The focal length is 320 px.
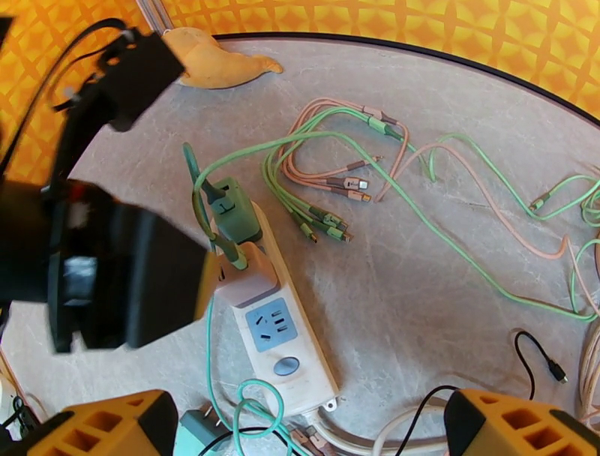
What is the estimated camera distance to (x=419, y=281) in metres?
0.255

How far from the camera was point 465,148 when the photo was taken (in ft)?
0.988

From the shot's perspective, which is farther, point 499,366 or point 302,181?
point 302,181

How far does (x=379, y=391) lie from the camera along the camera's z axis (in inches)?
8.86

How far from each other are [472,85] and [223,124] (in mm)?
338

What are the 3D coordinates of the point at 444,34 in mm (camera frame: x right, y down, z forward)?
(201, -313, 353)

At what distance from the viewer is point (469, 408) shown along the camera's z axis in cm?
7.4

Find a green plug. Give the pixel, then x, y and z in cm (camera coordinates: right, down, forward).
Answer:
(236, 207), at (-5.3, -2.7, 22.5)

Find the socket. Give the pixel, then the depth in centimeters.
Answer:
[279,340], 22.7 centimeters

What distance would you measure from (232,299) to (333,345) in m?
0.089

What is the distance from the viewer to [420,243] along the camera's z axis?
10.58 inches

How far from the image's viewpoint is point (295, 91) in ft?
1.239

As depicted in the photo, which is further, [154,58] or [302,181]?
[302,181]

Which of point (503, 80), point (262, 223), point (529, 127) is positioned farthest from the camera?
point (503, 80)

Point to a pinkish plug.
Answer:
(247, 276)

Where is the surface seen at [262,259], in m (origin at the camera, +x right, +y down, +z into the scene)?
(-0.033, 0.010, 0.221)

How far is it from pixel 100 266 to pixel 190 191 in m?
0.254

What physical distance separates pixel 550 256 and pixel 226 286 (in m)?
0.292

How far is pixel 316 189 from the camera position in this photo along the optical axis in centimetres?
30.9

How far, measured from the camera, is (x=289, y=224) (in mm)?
298
